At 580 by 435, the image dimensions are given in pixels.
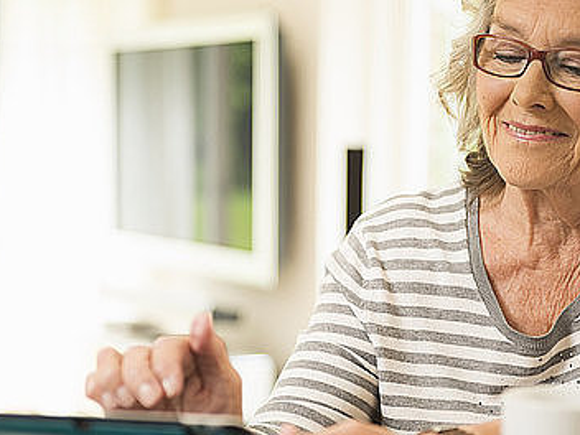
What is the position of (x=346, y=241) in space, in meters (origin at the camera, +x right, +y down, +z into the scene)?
(0.07, 0.03, 1.53)

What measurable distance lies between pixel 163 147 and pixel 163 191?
0.59 ft

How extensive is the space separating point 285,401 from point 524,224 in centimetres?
38

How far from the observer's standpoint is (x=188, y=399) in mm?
1105

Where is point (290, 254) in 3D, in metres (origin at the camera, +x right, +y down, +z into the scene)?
(0.00, 0.13, 4.28)

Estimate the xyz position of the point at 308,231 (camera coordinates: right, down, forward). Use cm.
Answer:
(7, 5, 417)

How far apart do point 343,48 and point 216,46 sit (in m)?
0.55

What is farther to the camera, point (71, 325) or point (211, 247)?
point (71, 325)

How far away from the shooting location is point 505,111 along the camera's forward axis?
55.4 inches

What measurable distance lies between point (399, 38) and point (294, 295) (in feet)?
3.27

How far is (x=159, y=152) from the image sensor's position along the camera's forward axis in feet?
15.9

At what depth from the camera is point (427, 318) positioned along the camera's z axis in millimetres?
1415

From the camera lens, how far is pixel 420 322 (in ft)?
4.64

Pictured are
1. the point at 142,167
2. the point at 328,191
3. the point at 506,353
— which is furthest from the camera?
the point at 142,167

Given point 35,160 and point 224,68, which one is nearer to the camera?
point 224,68

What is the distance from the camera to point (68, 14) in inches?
208

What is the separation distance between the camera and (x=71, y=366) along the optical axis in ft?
17.4

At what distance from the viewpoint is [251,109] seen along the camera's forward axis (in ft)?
13.8

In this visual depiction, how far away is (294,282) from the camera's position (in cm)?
427

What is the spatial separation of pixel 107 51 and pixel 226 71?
112 centimetres

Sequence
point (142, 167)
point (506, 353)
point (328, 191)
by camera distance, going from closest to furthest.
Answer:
point (506, 353) < point (328, 191) < point (142, 167)

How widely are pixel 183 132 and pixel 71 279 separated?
1070 millimetres

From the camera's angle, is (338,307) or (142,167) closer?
(338,307)
